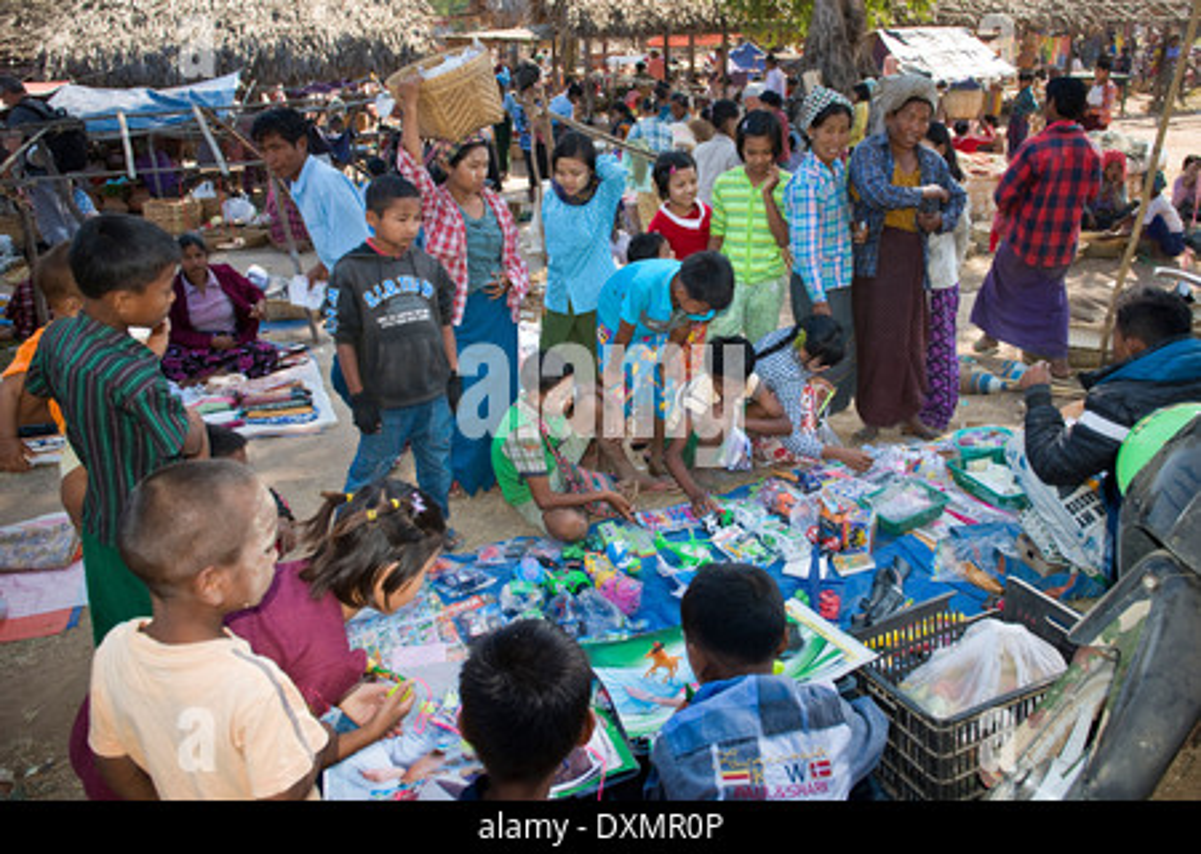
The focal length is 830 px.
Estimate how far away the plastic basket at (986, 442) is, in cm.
402.5
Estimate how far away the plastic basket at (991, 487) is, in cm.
372.5
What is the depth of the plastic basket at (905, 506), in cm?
354.9
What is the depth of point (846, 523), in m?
3.37
